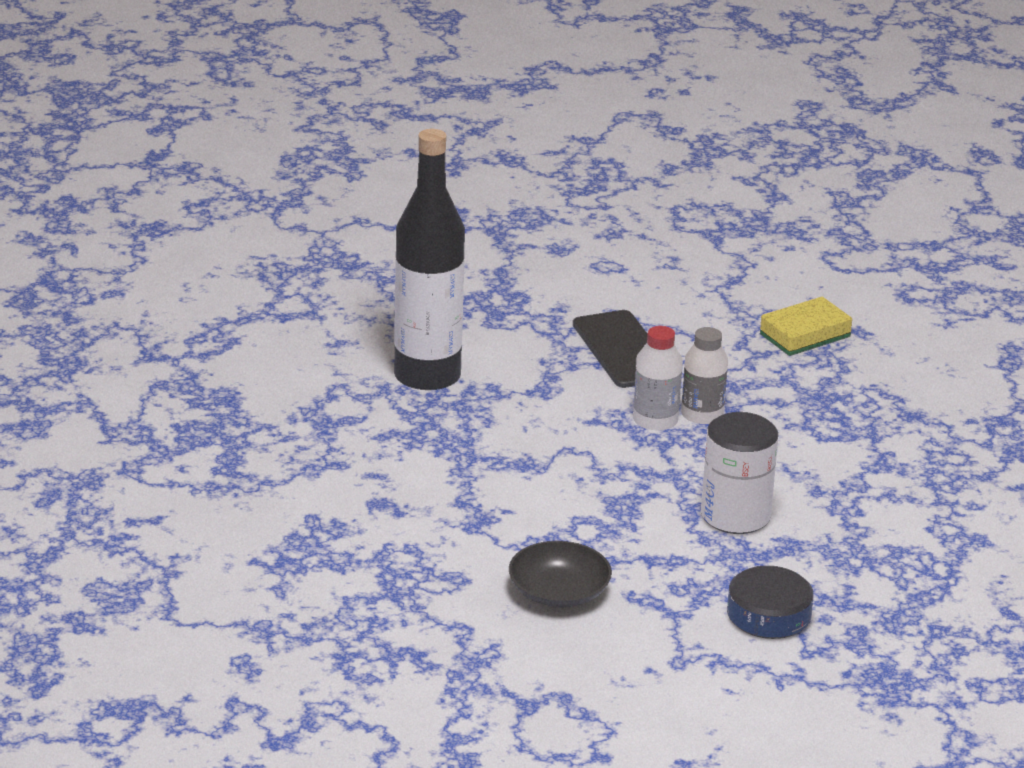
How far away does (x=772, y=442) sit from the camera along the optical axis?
3097 millimetres

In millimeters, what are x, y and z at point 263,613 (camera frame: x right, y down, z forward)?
(-248, 229, 2997)

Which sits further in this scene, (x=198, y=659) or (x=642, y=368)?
(x=642, y=368)

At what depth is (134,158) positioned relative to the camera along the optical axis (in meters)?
3.813

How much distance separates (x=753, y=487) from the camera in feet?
10.201

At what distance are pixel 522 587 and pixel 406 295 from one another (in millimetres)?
446

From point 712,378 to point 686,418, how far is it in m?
0.064

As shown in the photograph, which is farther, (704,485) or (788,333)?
(788,333)

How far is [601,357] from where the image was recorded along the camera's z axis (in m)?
3.420

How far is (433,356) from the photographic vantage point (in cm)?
334.1

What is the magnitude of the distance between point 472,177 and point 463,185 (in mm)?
25

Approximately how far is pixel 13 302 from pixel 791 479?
94.2 centimetres

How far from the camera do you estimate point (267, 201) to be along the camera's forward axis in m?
3.727

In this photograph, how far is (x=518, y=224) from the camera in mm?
3698

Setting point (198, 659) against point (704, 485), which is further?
point (704, 485)

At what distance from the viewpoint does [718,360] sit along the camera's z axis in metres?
3.288

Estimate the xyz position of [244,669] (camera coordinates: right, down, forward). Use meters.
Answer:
(-0.260, 0.278, 2.918)
